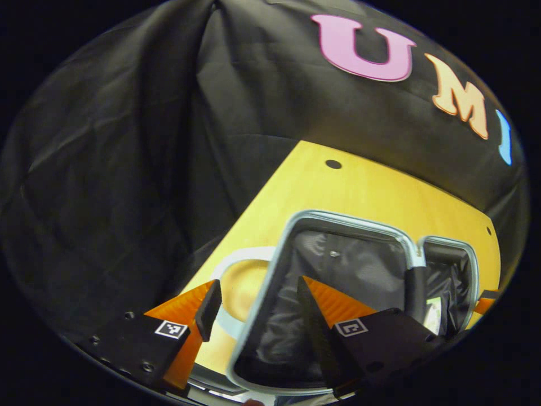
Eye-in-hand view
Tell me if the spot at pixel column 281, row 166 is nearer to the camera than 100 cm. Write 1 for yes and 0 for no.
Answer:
1
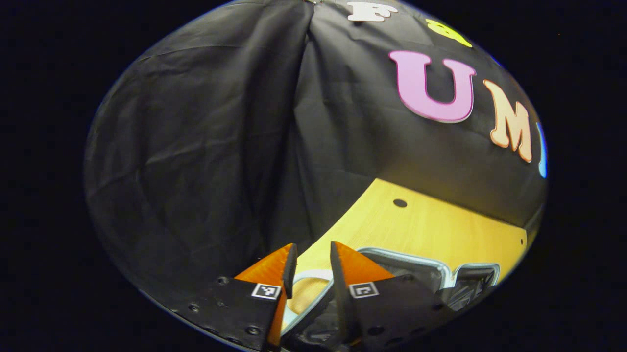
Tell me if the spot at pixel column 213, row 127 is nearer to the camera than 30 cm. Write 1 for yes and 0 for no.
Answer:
0
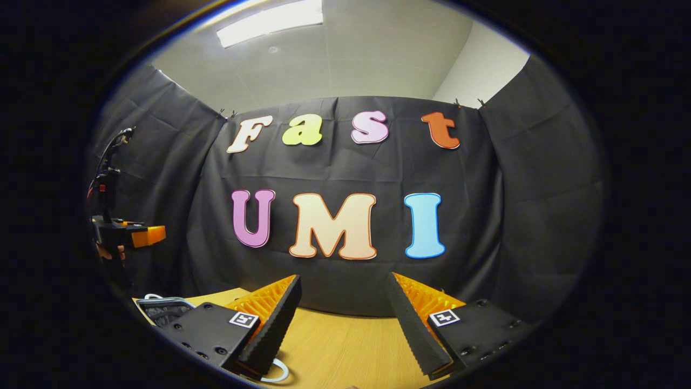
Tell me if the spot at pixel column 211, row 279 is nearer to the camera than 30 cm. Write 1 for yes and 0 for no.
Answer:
0
